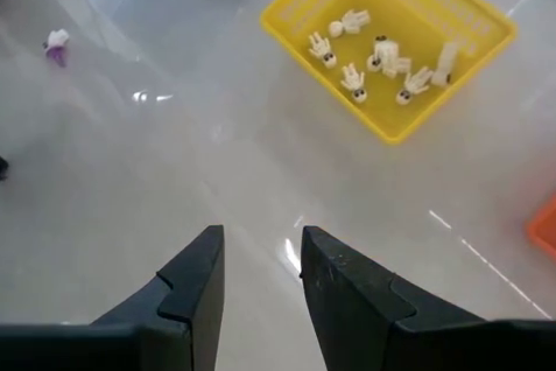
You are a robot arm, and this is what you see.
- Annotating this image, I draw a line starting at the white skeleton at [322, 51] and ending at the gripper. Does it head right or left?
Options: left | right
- left
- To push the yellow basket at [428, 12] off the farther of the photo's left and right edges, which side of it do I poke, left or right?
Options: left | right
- right
